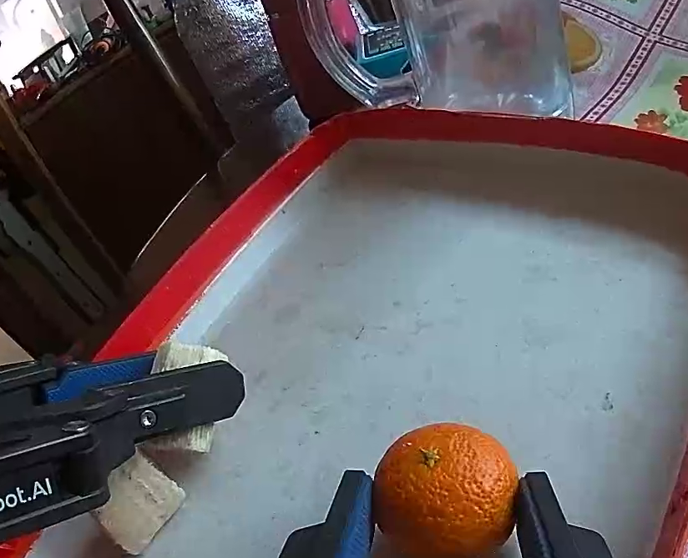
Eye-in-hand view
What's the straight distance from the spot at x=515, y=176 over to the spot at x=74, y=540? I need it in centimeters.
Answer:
Just about 24.3 centimeters.
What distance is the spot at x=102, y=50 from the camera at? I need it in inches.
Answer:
Looks like 38.2 inches.
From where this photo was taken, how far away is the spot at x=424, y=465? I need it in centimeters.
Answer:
10.7 centimeters, roughly.
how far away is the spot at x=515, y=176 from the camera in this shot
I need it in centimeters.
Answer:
21.6 centimeters.
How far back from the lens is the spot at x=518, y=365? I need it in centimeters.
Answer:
Approximately 15.4 centimeters.
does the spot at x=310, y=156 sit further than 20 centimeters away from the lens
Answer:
Yes.
